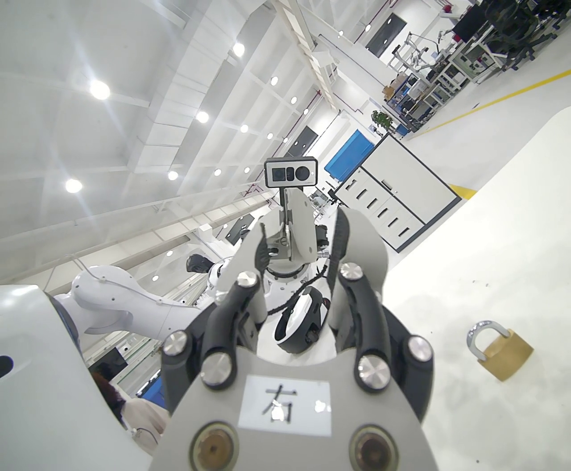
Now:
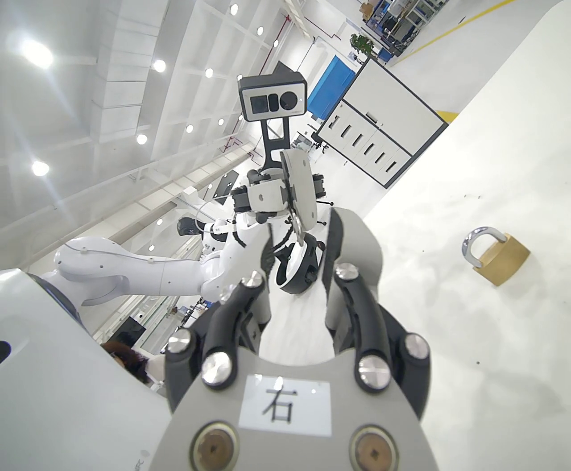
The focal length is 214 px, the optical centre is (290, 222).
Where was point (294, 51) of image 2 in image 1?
[321, 120]
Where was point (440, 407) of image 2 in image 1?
out of view
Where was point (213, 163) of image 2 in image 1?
[232, 205]
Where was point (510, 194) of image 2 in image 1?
[516, 287]
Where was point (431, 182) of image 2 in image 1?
[441, 261]
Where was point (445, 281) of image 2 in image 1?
[451, 368]
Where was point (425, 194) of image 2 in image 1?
[435, 272]
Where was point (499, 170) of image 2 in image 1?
[506, 260]
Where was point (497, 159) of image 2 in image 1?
[504, 249]
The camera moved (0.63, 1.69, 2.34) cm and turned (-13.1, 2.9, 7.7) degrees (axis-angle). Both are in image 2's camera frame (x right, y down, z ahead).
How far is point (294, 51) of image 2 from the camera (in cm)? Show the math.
In image 1: (321, 120)
Lens distortion: small
Without the rotation = (321, 120) rotated by (13.1, -2.9, -7.7) degrees = (294, 49)
Disparity in y = 49 - 51 = -2 px, too small to triangulate
Depth ~ 629.9 cm
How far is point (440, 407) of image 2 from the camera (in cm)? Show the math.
In image 1: out of view, so can't triangulate
Depth ~ 18.3 cm
